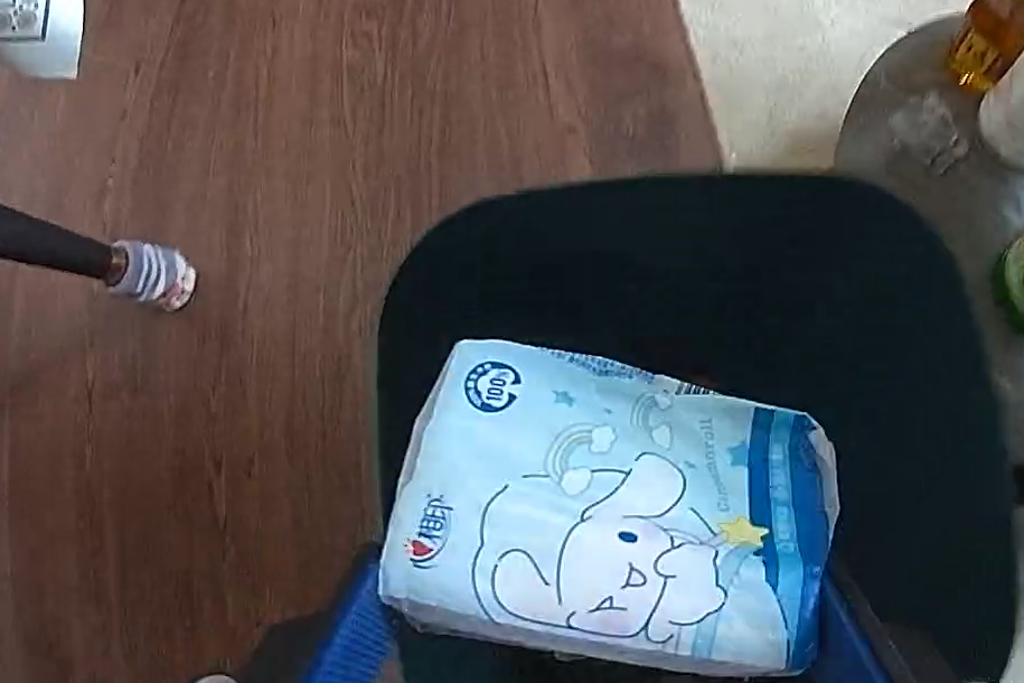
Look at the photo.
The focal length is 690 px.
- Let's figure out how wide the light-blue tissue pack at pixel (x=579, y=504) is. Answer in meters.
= 0.074
